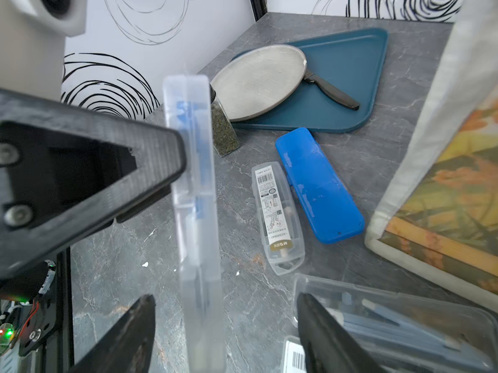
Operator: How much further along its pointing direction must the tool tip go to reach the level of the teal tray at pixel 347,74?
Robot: 12.5 inches
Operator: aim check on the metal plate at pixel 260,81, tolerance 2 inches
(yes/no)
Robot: No
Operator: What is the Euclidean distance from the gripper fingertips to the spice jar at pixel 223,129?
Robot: 10.4 inches
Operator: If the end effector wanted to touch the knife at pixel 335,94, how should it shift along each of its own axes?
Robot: 6.5 inches right, 2.5 inches up, 11.3 inches forward
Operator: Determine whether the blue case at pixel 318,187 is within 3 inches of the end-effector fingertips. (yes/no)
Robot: No
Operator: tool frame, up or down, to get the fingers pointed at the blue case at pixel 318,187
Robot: Down
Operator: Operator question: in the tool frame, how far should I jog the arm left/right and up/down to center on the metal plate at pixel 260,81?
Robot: 2.5 inches right, 3.0 inches up
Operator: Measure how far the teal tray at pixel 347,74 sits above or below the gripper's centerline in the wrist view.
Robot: 3.5 inches up
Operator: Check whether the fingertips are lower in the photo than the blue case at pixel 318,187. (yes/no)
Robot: Yes
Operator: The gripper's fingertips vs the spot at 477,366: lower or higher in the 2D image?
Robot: Higher
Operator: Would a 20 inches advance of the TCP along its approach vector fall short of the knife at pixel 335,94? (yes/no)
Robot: No
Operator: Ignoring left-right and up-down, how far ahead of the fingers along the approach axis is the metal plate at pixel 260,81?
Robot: 15.5 inches
